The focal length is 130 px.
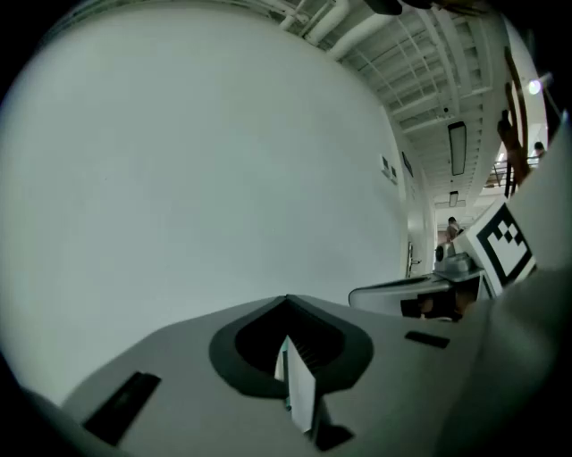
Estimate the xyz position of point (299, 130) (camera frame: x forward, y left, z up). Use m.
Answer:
(0.274, -0.033, 0.229)

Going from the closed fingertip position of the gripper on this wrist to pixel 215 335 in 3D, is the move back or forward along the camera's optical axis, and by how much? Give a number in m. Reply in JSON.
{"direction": "back", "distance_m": 0.059}

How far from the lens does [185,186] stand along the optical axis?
162 mm

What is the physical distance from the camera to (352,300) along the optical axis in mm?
125

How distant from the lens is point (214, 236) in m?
0.18

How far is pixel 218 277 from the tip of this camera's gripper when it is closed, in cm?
12.9

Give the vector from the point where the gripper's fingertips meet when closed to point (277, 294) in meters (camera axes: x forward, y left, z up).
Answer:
(0.116, 0.023, -0.064)

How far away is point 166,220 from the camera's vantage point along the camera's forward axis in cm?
14.8

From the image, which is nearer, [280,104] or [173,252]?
[173,252]

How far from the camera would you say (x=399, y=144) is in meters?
0.76

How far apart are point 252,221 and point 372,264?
0.42 meters

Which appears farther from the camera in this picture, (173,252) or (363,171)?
(363,171)

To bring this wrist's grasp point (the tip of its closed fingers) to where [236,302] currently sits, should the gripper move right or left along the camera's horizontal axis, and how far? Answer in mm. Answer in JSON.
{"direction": "left", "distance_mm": 86}

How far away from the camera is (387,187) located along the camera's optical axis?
51.6 centimetres

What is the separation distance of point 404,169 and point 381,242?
731 millimetres

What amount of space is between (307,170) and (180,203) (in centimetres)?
24.7

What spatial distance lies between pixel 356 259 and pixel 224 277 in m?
0.34

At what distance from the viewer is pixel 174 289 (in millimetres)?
147

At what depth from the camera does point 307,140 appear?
0.28 metres

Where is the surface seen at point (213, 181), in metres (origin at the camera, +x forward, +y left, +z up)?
(0.183, 0.109, 0.071)

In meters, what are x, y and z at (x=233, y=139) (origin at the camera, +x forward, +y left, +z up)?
(0.199, 0.090, 0.153)

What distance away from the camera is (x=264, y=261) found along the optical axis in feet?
0.72

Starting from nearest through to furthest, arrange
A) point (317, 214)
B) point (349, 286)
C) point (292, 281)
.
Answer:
point (292, 281) → point (317, 214) → point (349, 286)

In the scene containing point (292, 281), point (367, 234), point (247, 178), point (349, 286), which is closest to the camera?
point (247, 178)

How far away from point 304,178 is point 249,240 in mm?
169

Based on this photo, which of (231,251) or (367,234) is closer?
(231,251)

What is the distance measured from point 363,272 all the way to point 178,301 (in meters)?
0.46
